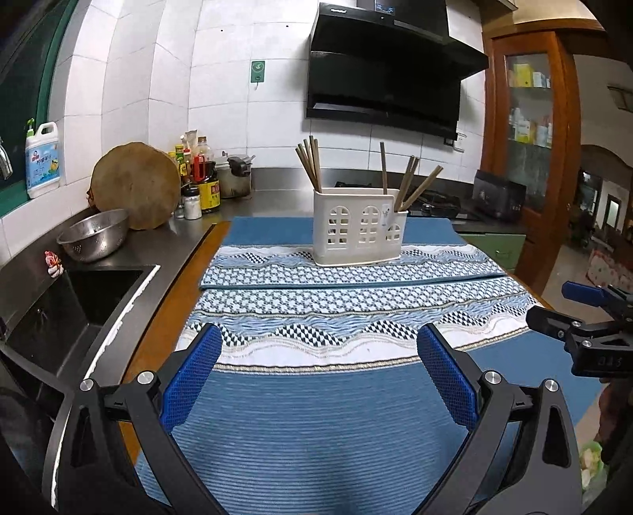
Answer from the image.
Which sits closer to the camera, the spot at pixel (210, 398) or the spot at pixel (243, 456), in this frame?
the spot at pixel (243, 456)
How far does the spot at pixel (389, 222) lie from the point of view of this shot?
~0.470 m
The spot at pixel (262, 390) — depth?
~0.232 m
